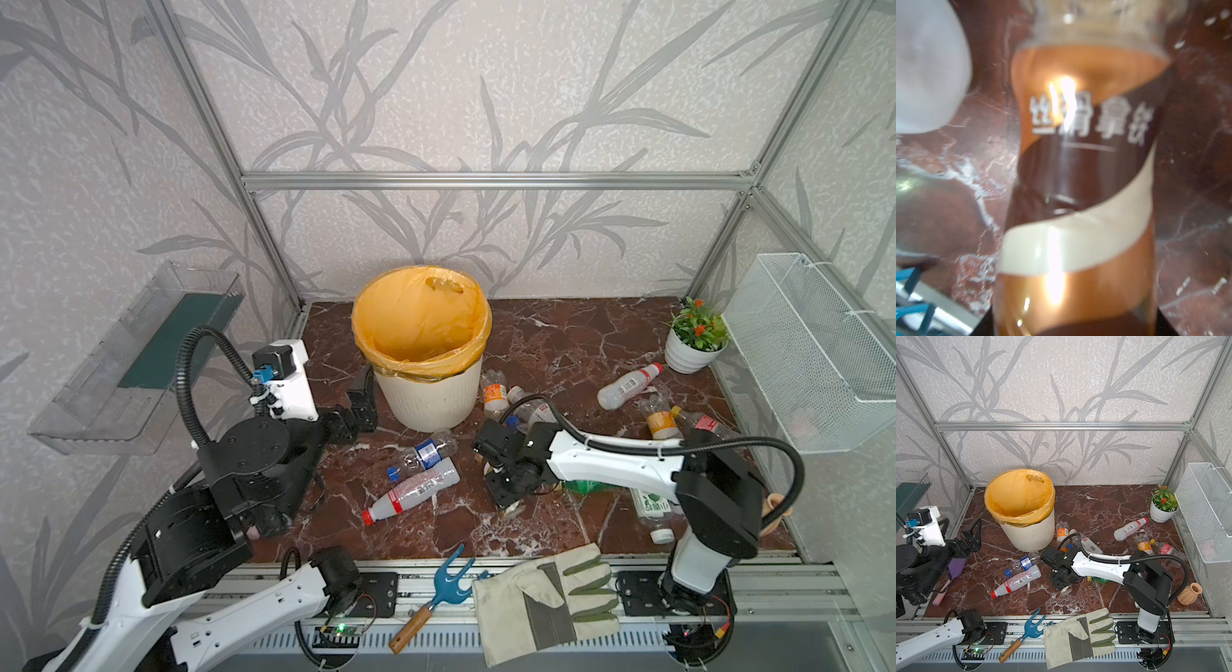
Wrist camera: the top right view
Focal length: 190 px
Out of the spot at pixel <947, 42> and the spot at pixel <1012, 105>, which one is the farther away? It's the spot at pixel <1012, 105>.
Which is closer to the camera if you compare the spot at pixel <960, 277> and the spot at pixel <1025, 281>? The spot at pixel <1025, 281> is in front.
Compare the spot at pixel <994, 167> with the spot at pixel <1216, 105>: which one is closer to the camera? The nearer one is the spot at pixel <1216, 105>.
